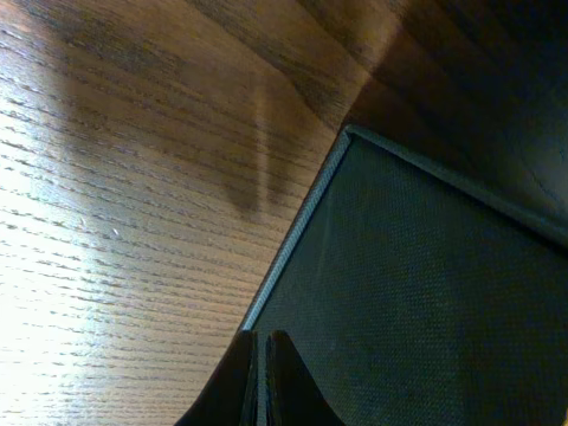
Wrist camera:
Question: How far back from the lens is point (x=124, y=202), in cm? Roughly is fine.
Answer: 10 centimeters

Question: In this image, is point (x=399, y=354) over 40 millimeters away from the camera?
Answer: yes

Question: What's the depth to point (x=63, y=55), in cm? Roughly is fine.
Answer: 8 centimeters

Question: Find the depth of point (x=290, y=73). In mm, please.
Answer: 100 millimeters

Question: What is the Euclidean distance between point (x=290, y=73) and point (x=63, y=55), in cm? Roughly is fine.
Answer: 5 centimeters

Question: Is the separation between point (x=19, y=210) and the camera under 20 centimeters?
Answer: yes

